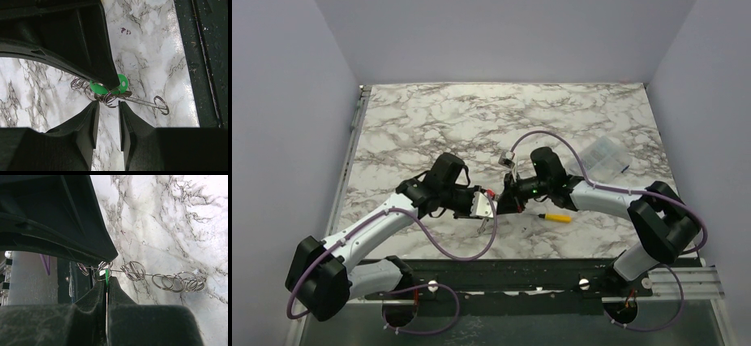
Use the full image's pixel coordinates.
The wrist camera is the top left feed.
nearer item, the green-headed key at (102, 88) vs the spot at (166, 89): The green-headed key at (102, 88).
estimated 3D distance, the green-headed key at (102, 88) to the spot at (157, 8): 0.189 meters.
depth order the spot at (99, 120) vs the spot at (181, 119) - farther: The spot at (99, 120).
